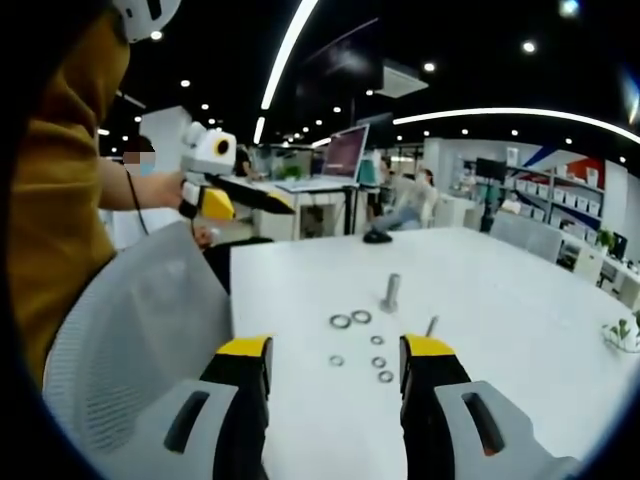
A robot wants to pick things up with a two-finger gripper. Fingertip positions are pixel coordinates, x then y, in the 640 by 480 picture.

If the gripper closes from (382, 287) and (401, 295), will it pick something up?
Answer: Yes

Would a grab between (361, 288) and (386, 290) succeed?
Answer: No

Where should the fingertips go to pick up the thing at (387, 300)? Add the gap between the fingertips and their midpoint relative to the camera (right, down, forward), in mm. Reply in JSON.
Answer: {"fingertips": [[380, 291], [403, 291]], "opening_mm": 41, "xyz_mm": [111, 80, 344]}

